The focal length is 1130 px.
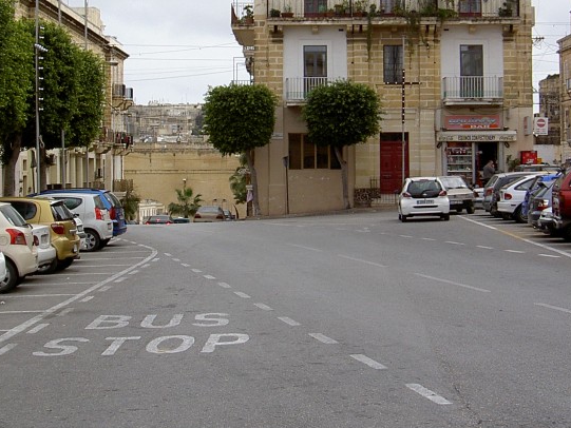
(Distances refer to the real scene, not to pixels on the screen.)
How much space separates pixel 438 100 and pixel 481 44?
3.64m

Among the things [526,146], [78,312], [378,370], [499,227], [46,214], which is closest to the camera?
[378,370]

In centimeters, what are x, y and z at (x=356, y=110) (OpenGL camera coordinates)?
(334, 492, -5296)

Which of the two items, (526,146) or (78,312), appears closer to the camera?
(78,312)

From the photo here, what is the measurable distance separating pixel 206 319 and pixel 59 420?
20.7 feet

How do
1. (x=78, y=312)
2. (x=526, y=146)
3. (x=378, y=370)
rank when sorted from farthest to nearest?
(x=526, y=146)
(x=78, y=312)
(x=378, y=370)

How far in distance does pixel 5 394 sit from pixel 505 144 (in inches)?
1943

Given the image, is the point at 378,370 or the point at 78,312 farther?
the point at 78,312

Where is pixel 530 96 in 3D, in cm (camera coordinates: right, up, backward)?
(1241, 597, -5682)

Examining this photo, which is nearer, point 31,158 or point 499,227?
point 499,227

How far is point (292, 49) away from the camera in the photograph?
56.8 m

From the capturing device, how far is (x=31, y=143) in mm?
49088

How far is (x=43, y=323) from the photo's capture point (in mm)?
15637

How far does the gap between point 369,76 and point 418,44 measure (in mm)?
2959

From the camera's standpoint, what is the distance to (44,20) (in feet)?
185

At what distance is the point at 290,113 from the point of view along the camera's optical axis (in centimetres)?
5690

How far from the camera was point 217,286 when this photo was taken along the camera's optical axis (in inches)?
794

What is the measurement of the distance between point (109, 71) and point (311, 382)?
7012 cm

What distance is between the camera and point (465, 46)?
186 feet

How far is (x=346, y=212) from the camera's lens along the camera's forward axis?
54882 mm

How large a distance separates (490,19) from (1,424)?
1987 inches

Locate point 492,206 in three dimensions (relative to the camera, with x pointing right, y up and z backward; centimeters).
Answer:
(763, 31, -4156)

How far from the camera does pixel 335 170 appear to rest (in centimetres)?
5696
